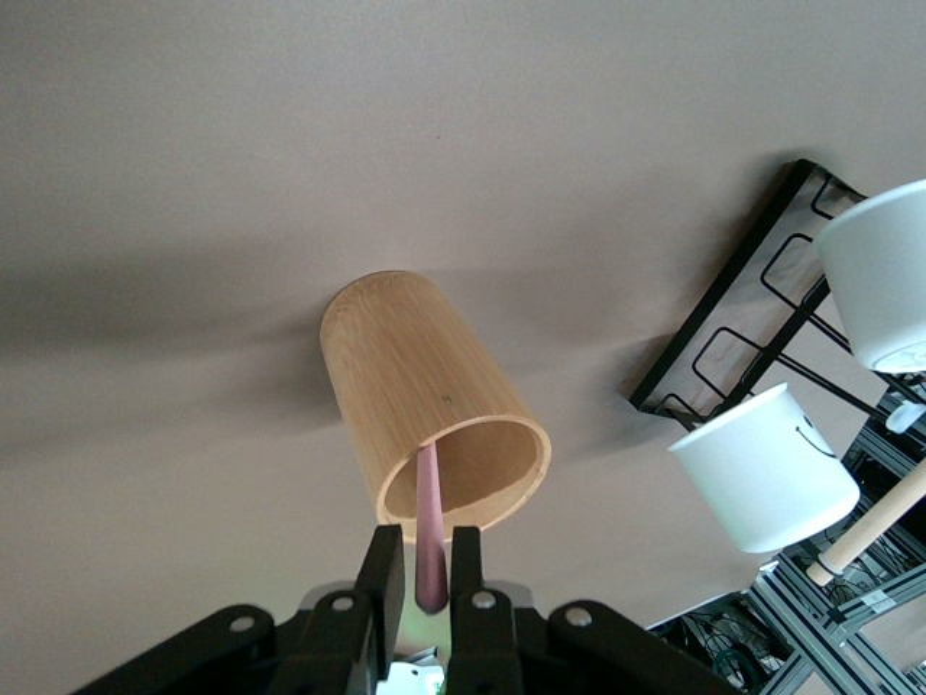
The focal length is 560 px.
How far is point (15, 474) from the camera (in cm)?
29.4
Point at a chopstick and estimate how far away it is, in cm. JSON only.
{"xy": [430, 529], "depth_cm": 16.8}
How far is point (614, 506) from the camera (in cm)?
57.4
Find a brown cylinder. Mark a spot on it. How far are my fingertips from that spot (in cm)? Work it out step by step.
Where the fingertips would meet: pixel (429, 553), depth ≈ 16.4 cm
Brown cylinder: pixel (430, 398), depth ≈ 22.9 cm
Forward = object depth - fingertip depth = 22.9 - 16.4 = 6.5 cm
Right of the fingertips ≈ -0.4 cm
Down from the fingertips ≈ -4.0 cm
Total distance = √(forward² + right² + down²) = √(6.5² + (-0.4)² + (-4.0)²) = 7.6 cm
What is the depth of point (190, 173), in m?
0.244
